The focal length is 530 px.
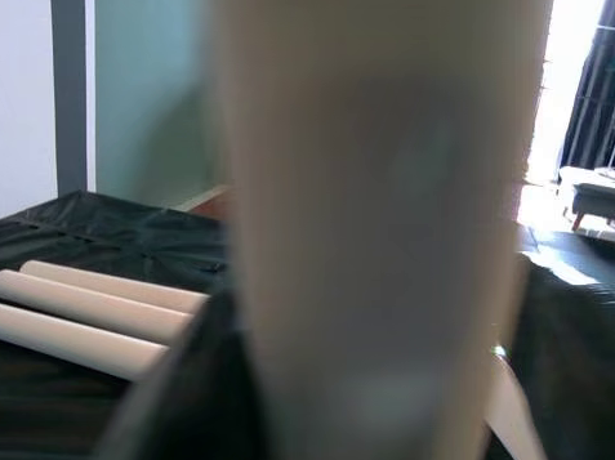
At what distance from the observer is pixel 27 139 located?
2.743 ft

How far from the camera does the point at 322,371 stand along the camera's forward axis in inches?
2.47

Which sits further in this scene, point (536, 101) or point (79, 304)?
point (79, 304)

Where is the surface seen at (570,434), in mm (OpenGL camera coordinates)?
(34, -26, -65)

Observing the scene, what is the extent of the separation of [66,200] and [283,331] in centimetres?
83.9

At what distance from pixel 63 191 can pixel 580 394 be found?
99.2cm

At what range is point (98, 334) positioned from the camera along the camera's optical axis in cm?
42.1

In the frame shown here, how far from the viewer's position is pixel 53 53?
85.2 centimetres

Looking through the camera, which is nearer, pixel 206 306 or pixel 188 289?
pixel 206 306

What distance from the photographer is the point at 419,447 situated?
0.068 metres

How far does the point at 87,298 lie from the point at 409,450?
454 millimetres

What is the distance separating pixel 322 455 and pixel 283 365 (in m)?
0.015

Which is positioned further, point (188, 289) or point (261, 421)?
point (188, 289)

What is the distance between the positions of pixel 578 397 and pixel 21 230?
749 millimetres

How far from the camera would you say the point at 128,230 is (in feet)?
2.384

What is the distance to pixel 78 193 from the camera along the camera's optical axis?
0.849 m

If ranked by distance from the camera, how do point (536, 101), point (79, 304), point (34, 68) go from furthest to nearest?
point (34, 68) → point (79, 304) → point (536, 101)

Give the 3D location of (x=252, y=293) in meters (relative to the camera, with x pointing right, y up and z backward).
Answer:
(-0.006, -0.008, -0.063)

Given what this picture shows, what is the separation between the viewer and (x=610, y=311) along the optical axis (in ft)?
0.216

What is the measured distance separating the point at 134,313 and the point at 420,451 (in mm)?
417

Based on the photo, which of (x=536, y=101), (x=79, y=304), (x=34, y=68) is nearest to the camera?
(x=536, y=101)

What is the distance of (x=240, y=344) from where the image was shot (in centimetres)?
6.6

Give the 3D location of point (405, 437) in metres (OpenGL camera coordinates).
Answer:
(0.013, -0.027, -0.067)
